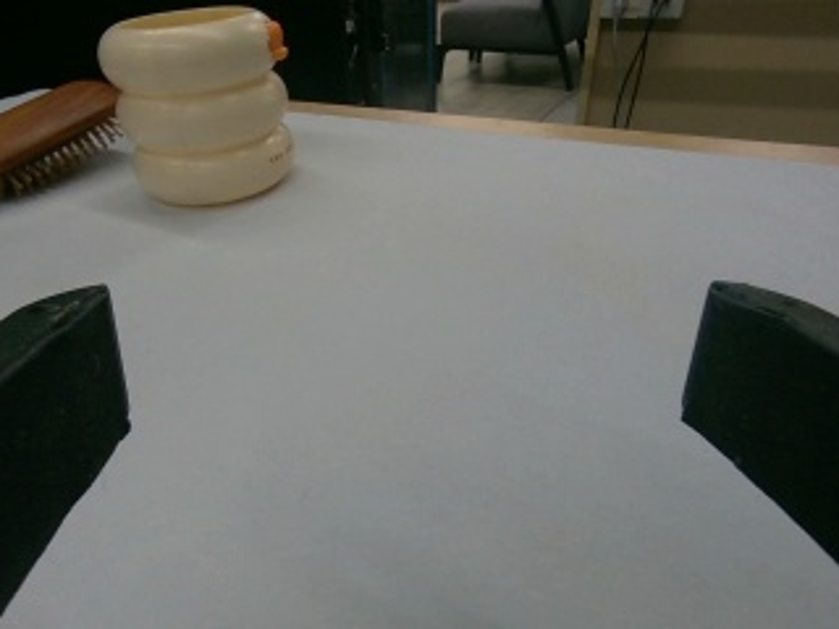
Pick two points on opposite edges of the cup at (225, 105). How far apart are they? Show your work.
Physical size ≈ 9.8 cm
Edge pixels: (117, 116), (286, 99)
Size in pixels = sqrt((286 - 117)^2 + (116 - 99)^2) = 170 px
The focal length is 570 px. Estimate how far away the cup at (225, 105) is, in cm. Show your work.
Depth = focal length * physical size / size in pixels = 570 * 9.8 / 170 = 32.9 cm
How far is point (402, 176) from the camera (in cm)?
37.1
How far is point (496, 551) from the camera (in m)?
0.149
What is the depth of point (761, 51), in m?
1.181
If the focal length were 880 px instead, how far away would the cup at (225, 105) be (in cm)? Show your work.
Depth = focal length * physical size / size in pixels = 880 * 9.8 / 170 = 50.7 cm
